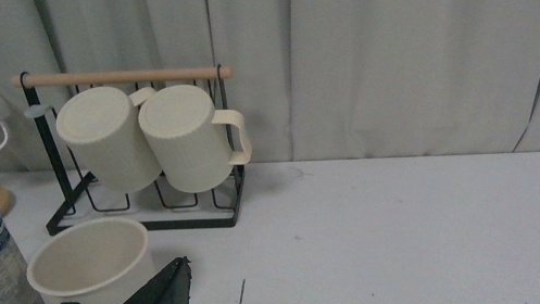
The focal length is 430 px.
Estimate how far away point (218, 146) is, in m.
0.461
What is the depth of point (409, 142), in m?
0.640
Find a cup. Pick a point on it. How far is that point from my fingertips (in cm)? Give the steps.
Where the fingertips would meet: at (348, 259), depth ≈ 10.0 cm
Cup: at (181, 125), depth ≈ 42.3 cm
Ahead = object depth - fingertip depth = 42.3 - 10.0 = 32.3 cm
Right of the fingertips ≈ -13.8 cm
Down from the fingertips ≈ -5.9 cm
Distance = √(ahead² + right² + down²) = √(32.3² + (-13.8)² + (-5.9)²) = 35.6 cm
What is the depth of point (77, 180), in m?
0.595
